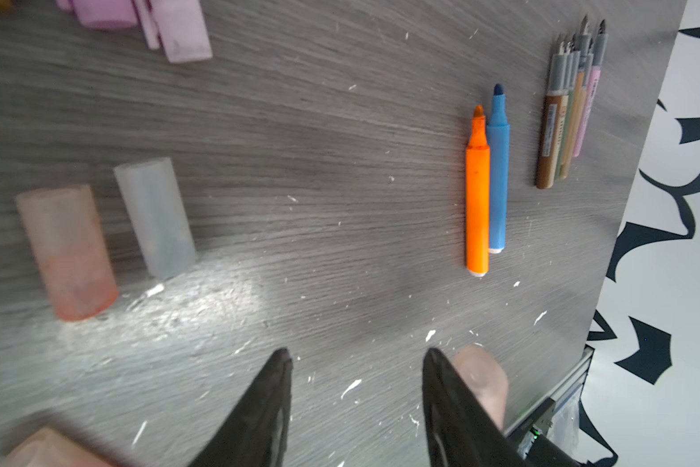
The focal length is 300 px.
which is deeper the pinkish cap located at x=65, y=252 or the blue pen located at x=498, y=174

the blue pen

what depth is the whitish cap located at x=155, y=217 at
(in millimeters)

98 millimeters

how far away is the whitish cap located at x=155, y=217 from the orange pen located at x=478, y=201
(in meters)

0.191 meters

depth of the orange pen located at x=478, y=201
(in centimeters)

21.3 centimeters

